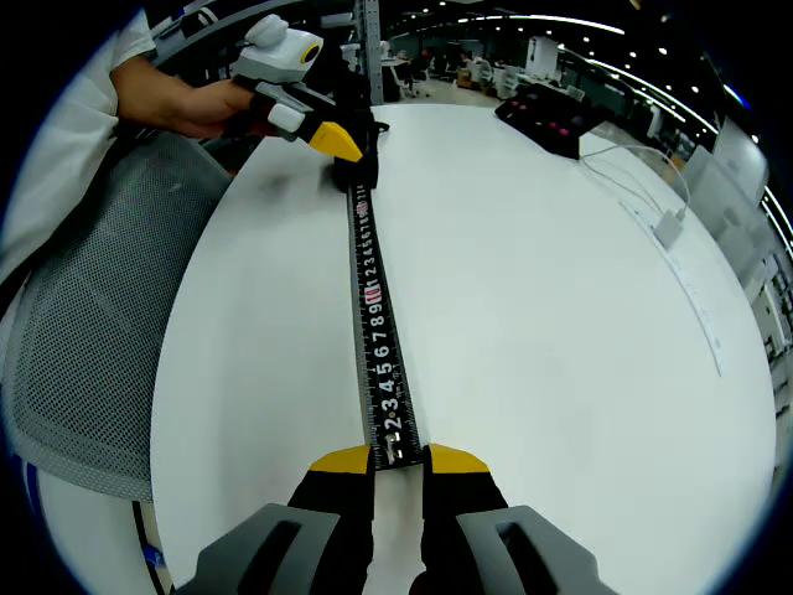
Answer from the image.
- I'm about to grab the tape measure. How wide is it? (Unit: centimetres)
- 2.4 centimetres
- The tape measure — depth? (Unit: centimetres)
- 12.8 centimetres
